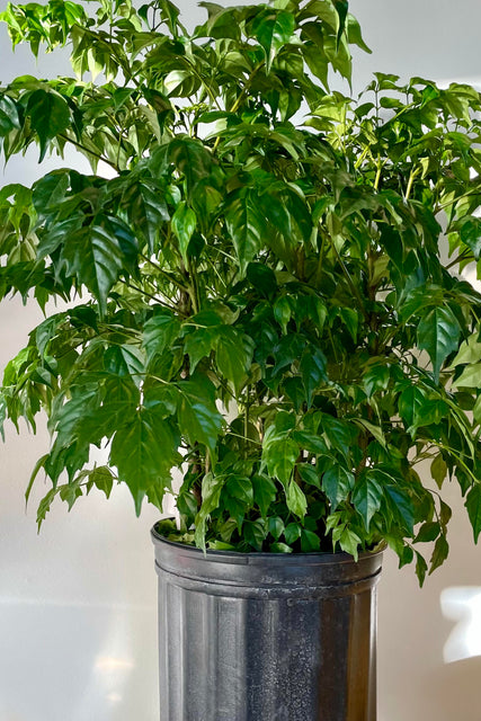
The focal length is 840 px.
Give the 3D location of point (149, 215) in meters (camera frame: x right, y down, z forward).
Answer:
(-0.08, -0.12, 0.70)

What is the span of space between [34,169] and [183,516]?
0.71 metres

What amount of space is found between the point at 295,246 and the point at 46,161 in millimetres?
691

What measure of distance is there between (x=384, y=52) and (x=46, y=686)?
3.99 ft

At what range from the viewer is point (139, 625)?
4.71 feet

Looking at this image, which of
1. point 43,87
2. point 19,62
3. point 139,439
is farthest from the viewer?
point 19,62

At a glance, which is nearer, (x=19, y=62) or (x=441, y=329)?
(x=441, y=329)

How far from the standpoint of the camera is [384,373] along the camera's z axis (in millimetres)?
839

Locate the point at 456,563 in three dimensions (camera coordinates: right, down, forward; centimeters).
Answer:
(37, 35, 142)

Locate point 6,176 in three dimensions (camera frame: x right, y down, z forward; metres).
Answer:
(-0.39, -0.31, 1.42)

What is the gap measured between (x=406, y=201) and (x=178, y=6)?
30.6 inches

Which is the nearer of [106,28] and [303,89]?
[303,89]

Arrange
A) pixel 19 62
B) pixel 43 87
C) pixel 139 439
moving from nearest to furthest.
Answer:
1. pixel 139 439
2. pixel 43 87
3. pixel 19 62

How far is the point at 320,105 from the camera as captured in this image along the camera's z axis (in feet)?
3.47

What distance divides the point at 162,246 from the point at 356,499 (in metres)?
0.32

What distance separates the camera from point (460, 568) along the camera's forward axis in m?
1.42

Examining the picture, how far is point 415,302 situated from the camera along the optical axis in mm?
826

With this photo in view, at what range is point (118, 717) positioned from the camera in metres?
1.44

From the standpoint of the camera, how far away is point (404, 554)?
2.89 feet

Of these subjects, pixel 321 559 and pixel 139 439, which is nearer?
pixel 139 439

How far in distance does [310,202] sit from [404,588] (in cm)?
82

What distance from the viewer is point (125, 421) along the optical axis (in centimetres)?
63

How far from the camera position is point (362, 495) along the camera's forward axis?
0.81 metres
